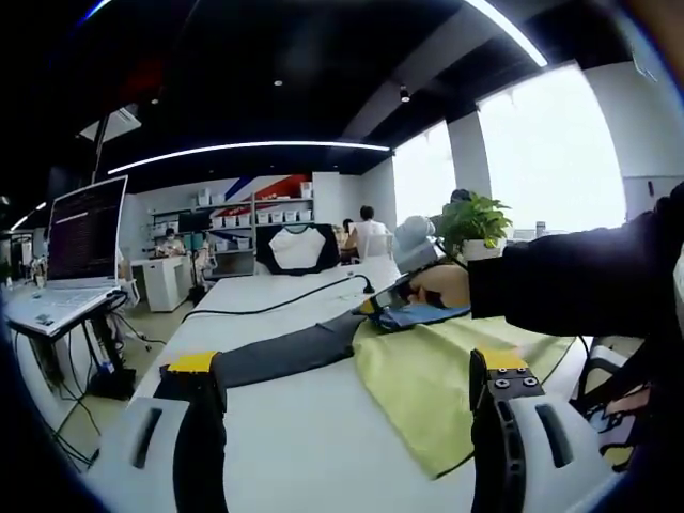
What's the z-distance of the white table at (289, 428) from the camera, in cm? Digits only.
17.3

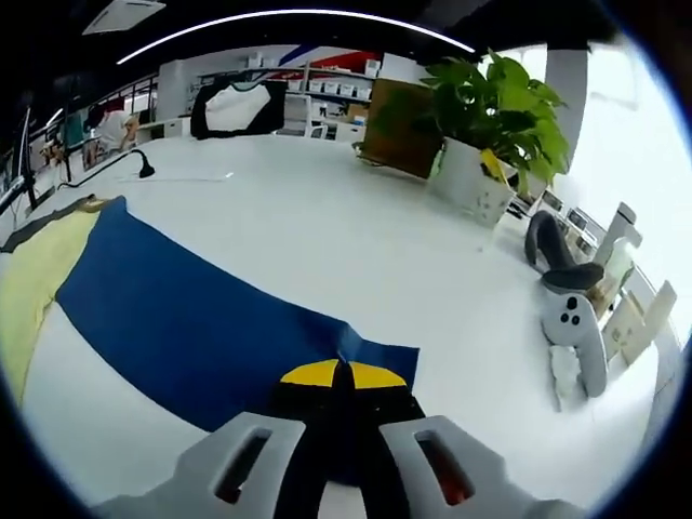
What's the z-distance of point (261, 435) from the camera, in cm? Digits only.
5.2

